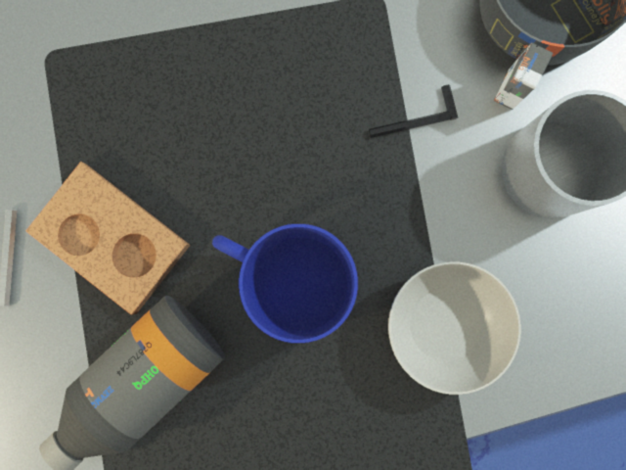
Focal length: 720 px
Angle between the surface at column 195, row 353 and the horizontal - 31°
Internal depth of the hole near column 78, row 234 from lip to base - 0.3 inches
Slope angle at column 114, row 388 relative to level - 9°
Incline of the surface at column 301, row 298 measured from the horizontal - 0°
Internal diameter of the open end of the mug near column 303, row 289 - 3.0 inches
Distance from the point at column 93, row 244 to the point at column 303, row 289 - 6.6 inches
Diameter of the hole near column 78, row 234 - 1.3 inches
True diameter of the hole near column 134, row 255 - 1.3 inches
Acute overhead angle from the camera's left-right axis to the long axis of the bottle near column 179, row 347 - 43°
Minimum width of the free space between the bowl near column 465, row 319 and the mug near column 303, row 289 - 1.2 inches
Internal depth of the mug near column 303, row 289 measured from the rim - 2.9 inches
